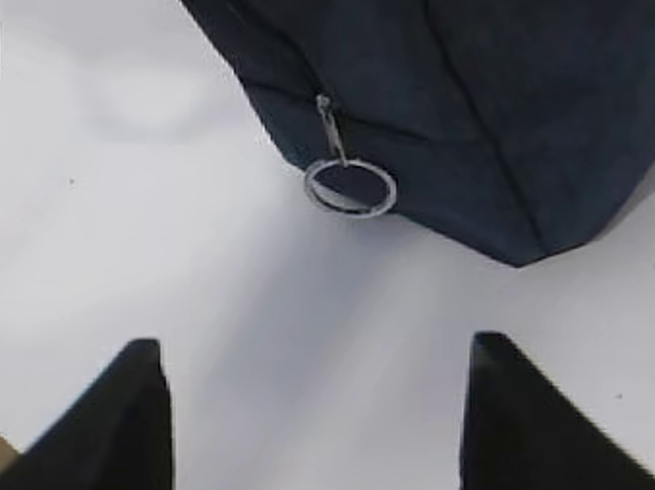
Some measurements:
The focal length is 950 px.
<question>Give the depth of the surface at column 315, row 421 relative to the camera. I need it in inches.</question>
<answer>About 13.9 inches from the camera.</answer>
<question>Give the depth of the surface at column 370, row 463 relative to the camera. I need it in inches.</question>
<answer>About 13.2 inches from the camera.</answer>
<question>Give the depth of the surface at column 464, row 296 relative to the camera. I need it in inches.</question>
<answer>About 13.7 inches from the camera.</answer>
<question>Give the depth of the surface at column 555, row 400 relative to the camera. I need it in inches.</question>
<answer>About 3.9 inches from the camera.</answer>
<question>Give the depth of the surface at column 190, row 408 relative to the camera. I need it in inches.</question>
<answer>About 15.0 inches from the camera.</answer>
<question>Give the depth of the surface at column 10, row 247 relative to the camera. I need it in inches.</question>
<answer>About 18.8 inches from the camera.</answer>
